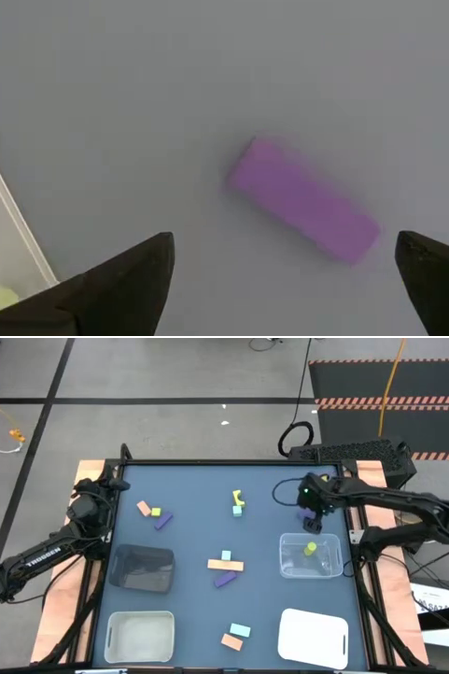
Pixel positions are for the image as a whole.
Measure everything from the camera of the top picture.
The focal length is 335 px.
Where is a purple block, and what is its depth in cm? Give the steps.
Position in the image: (303, 202)
Endpoints: (240, 155), (372, 244)
Apparent size = √((372 - 240)² + (244 - 155)²) = 159 px
Real size ≈ 7.4 cm
Depth = focal length × real size / apparent size = 335 × 7.4 / 159 = 15.6 cm
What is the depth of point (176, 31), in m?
0.141
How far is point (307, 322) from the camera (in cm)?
16.9
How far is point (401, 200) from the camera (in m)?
0.166
